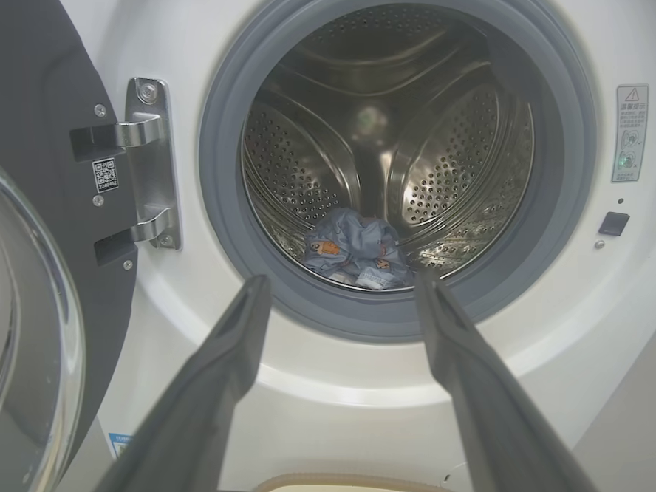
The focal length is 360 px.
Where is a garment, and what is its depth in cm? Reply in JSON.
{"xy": [351, 250], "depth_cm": 48.7}
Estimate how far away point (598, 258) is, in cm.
34.4
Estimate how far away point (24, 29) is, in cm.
16.4
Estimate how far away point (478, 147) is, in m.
0.634
